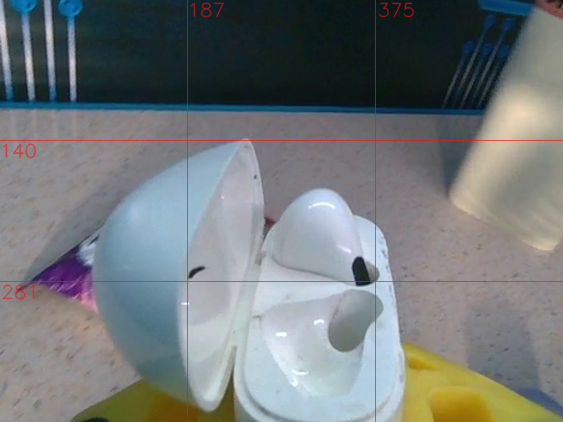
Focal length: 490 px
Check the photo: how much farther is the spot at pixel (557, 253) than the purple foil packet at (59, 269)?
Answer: about 16.9 centimeters
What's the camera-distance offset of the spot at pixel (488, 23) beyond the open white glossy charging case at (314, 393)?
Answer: about 58.7 centimeters
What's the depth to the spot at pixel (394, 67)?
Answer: about 63.1 centimeters
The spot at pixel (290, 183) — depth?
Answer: about 45.2 centimeters
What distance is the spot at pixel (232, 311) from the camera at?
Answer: about 6.3 centimeters
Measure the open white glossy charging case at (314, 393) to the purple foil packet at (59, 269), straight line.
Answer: about 27.0 centimeters
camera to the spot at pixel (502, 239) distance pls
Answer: about 45.5 centimeters
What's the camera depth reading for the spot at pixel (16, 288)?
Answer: about 30.4 centimeters
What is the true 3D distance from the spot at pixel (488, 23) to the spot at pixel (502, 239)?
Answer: about 35.1 centimeters
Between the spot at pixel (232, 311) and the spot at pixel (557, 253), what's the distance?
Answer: about 48.4 centimeters
